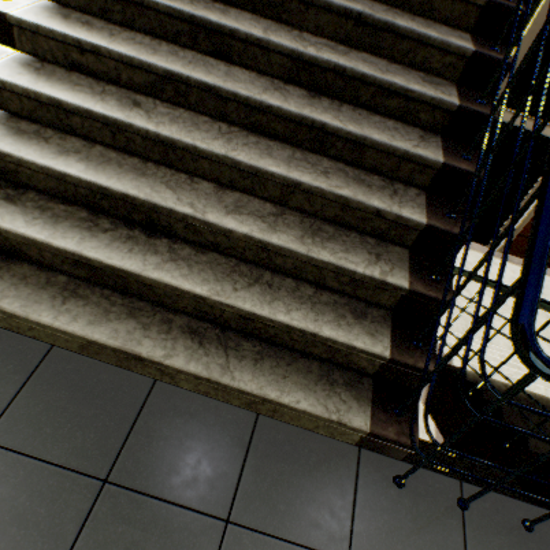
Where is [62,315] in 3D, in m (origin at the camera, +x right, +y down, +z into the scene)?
(-0.94, 0.19, 1.91)

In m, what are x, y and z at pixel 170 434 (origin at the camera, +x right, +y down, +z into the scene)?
(-0.45, 0.69, 1.81)

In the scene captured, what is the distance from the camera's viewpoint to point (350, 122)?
2.32 m

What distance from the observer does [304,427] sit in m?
1.98

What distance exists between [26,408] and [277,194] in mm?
1492

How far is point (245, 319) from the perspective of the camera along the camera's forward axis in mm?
2024

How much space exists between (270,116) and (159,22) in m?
0.79

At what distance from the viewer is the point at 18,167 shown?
6.97ft

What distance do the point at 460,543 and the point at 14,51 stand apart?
3.20m

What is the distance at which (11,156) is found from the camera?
6.76 ft

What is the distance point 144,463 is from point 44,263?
1064mm

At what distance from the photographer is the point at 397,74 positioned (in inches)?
96.1

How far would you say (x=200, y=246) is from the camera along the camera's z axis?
2.18m

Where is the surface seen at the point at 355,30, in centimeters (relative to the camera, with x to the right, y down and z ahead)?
(43, -130, 253)

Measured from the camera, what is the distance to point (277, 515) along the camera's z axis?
5.48ft

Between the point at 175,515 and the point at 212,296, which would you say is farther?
the point at 212,296

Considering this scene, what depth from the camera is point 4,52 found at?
92.6 inches

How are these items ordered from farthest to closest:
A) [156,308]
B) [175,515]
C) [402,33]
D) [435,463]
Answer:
[402,33] → [156,308] → [435,463] → [175,515]

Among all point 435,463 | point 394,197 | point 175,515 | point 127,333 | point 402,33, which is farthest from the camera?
point 402,33

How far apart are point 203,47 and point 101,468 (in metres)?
2.15

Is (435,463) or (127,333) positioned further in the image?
(127,333)

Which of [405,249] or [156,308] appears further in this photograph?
[405,249]

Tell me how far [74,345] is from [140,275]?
1.46ft
